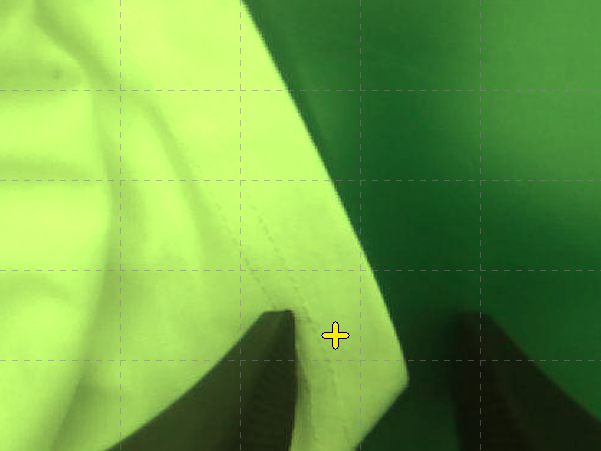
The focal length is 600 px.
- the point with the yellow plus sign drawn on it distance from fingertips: 1.1 cm.
